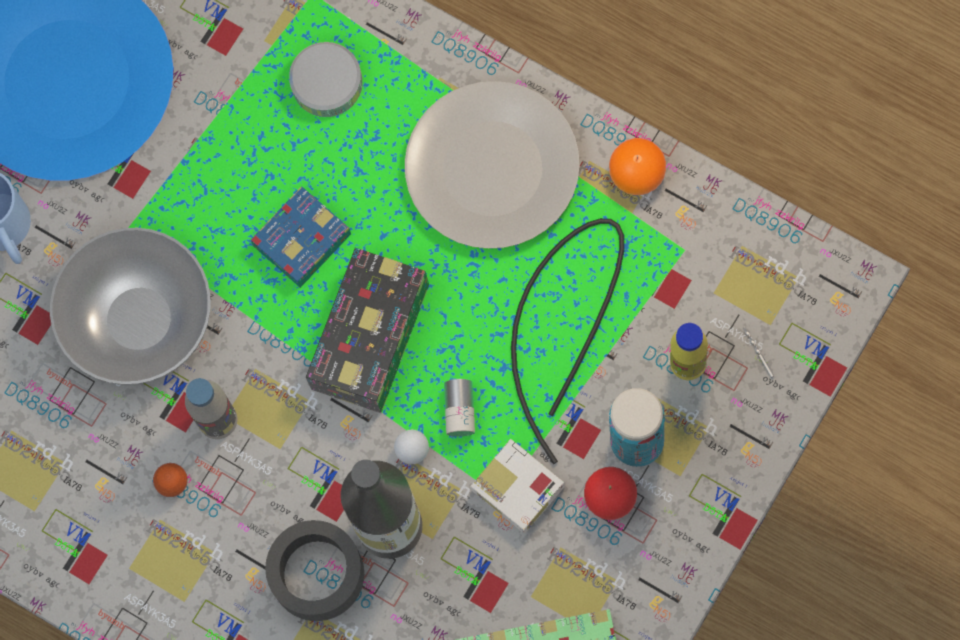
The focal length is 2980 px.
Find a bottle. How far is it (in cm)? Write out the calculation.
Position in the image: (210, 408)
Edge pixels: (193, 418), (227, 397)
Apparent span = sqrt((227 - 193)^2 + (418 - 397)^2) = 40 px
True span: about 4.5 cm
Distance from the camera = focal length * true span / apparent span = 2980 * 4.5 / 40 = 335.2 cm
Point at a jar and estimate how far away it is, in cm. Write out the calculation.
Position in the image: (637, 427)
Edge pixels: (609, 427), (664, 427)
Apparent span = 664 - 609 = 55 px
True span: about 6.1 cm
Distance from the camera = focal length * true span / apparent span = 2980 * 6.1 / 55 = 330.5 cm
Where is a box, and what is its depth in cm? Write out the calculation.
Position in the image: (367, 330)
Edge pixels: (341, 399), (393, 260)
Apparent span = sqrt((393 - 341)^2 + (399 - 260)^2) = 148 px
True span: about 17.2 cm
Distance from the camera = focal length * true span / apparent span = 2980 * 17.2 / 148 = 346.3 cm
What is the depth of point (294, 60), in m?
3.54
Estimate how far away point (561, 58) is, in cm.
433.0
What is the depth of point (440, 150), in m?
3.52
